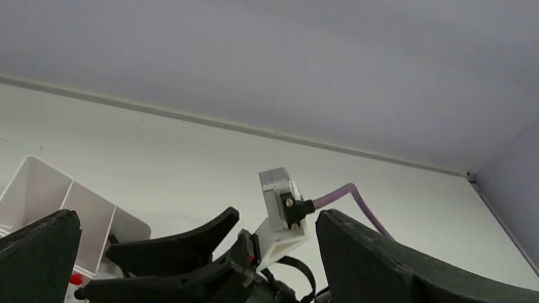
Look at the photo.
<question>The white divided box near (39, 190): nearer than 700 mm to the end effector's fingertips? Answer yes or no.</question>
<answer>yes</answer>
